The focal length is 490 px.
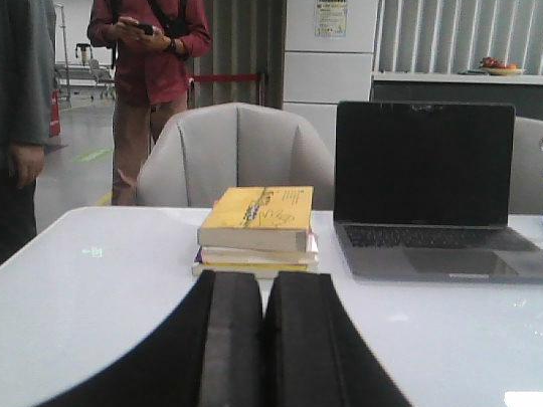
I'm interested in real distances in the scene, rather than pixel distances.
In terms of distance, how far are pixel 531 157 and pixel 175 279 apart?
2.789 ft

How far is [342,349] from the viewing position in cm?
8.7

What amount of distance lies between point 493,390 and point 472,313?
0.468 feet

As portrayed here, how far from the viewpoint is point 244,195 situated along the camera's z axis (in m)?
0.799

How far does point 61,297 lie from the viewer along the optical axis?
0.592 meters

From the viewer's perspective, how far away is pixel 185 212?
3.008 ft

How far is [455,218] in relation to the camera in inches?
33.61

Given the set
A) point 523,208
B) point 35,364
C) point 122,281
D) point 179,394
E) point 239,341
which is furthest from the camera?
point 523,208

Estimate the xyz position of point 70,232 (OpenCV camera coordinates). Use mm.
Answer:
(-327, 47, 805)

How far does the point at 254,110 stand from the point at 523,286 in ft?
2.512

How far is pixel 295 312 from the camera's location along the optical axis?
0.323 feet

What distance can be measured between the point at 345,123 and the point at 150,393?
0.785 metres

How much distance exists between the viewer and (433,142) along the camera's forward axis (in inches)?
32.82

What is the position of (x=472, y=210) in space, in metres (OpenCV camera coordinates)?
(0.343, 0.012, 0.852)

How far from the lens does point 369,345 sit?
51.1 centimetres

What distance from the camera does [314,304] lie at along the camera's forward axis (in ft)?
0.333

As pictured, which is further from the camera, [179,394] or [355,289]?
[355,289]

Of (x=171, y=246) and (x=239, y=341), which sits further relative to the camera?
(x=171, y=246)

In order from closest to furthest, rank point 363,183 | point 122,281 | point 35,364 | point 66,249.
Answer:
point 35,364 < point 122,281 < point 66,249 < point 363,183

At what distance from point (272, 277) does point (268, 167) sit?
60.3 cm

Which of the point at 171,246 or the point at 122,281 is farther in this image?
the point at 171,246

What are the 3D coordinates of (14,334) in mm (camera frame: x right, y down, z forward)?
(-267, 136, 516)

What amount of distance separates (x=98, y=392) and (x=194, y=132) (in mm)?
1127
